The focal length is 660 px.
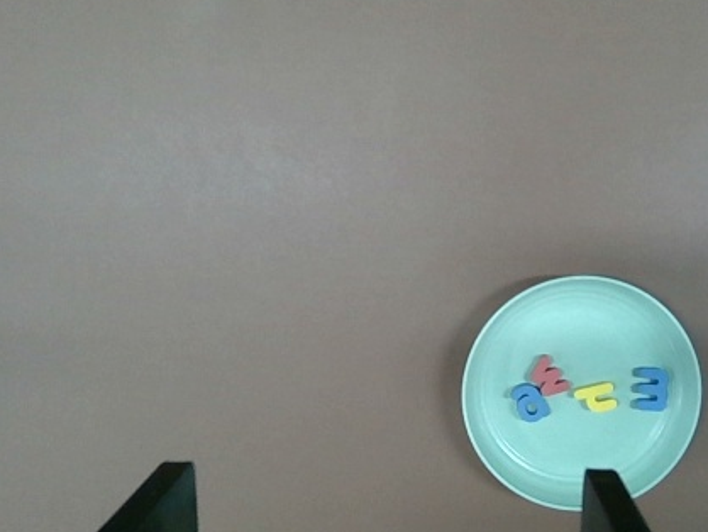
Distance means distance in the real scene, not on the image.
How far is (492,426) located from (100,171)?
40.1 centimetres

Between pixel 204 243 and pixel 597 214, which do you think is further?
pixel 204 243

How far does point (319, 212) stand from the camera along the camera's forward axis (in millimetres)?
570

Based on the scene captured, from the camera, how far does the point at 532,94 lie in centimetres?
53.9

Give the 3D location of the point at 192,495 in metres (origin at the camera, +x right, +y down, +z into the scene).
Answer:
(-0.036, 0.051, 0.153)

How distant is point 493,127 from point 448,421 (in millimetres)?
256

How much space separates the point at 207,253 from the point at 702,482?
477mm

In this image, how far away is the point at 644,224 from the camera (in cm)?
53.6

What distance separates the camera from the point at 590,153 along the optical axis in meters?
0.537

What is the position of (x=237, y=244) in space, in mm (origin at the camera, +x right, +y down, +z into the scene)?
(-98, -19, 581)

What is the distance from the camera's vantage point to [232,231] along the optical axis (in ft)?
1.903

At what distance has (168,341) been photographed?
595 mm

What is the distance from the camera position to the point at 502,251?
1.813ft

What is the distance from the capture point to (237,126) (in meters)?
0.572

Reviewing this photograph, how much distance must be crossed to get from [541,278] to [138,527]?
47.0 centimetres

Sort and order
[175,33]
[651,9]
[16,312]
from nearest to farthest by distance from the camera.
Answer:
[651,9]
[175,33]
[16,312]

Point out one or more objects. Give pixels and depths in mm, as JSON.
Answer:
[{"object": "green plate", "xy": [515, 461], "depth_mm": 555}, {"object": "yellow letter", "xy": [600, 392], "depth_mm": 542}]

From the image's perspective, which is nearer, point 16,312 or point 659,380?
point 659,380
